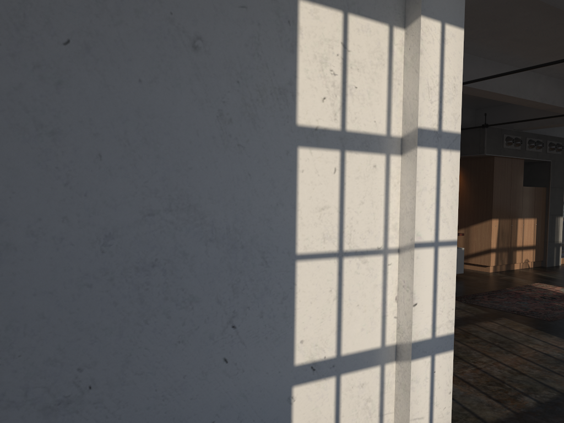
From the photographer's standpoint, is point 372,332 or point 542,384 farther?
point 542,384

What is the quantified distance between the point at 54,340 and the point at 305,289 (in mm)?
1265

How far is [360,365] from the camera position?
9.82ft

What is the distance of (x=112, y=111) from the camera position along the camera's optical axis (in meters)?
2.11

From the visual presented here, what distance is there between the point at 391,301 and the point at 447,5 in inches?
74.7

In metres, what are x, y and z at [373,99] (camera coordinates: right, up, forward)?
(0.42, 0.74, 2.94)

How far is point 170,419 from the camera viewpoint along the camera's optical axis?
233 cm

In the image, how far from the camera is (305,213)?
271 cm

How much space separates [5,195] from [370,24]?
214cm

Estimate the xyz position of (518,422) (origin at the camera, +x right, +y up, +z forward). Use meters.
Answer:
(1.65, -1.53, 3.73)

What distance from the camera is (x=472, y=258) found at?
11758 mm

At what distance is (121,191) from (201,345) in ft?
2.74

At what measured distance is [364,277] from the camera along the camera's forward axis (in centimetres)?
298

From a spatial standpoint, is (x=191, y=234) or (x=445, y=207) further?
(x=445, y=207)

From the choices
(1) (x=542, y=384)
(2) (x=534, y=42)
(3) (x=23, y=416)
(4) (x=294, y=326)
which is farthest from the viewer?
(2) (x=534, y=42)

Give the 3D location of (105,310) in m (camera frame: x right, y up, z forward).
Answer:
(-0.86, -0.39, 2.14)

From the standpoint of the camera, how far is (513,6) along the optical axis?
5733mm

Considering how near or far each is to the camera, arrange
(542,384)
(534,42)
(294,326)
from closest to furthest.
(294,326), (542,384), (534,42)

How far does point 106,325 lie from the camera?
2.14m

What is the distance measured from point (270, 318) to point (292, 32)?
1.53 meters

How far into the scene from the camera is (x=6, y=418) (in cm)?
195

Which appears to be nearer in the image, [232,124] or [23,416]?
[23,416]

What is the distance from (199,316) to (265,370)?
0.51 metres
